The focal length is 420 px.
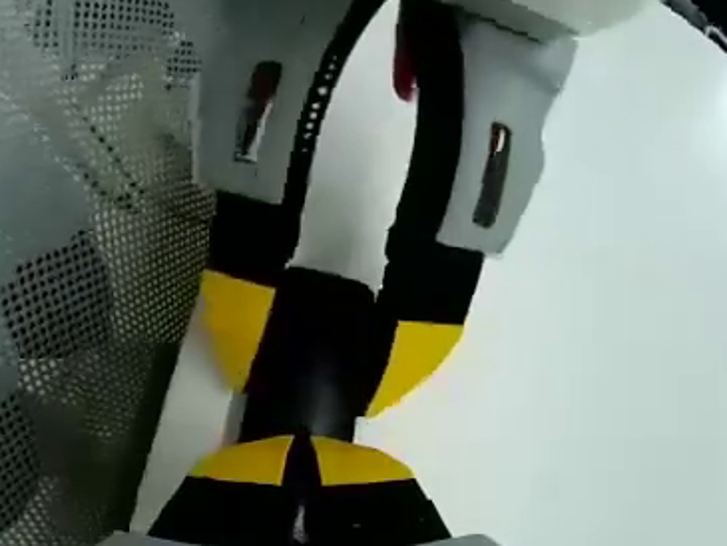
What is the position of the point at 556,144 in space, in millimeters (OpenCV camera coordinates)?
(124, -77, 235)

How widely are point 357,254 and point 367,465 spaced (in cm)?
10.1

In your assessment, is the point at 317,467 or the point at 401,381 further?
the point at 401,381

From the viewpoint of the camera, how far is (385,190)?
0.19 m

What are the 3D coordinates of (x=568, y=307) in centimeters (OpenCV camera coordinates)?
(10.2, 1.8, 18.9)

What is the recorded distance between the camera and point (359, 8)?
8.6 cm

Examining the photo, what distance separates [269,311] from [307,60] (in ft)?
0.23

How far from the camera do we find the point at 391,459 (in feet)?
0.31

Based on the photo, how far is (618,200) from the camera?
229 mm

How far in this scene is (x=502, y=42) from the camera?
8.7cm

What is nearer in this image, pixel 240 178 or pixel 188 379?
pixel 240 178

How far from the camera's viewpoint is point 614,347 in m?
0.19

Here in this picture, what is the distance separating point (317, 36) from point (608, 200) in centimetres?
21.6

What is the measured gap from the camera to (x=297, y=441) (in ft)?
0.35

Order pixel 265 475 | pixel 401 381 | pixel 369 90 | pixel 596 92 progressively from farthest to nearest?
pixel 596 92 > pixel 369 90 > pixel 401 381 > pixel 265 475

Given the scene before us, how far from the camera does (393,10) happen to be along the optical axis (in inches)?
10.29

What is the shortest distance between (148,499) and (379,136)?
0.635 feet

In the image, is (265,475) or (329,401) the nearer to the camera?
(265,475)

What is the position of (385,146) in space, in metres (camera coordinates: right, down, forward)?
(0.012, -0.063, 0.204)

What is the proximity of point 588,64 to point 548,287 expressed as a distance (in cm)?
23.5

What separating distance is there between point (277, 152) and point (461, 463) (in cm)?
13.3

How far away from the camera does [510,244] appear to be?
196mm

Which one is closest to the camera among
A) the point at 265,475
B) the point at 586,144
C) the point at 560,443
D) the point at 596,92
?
the point at 265,475
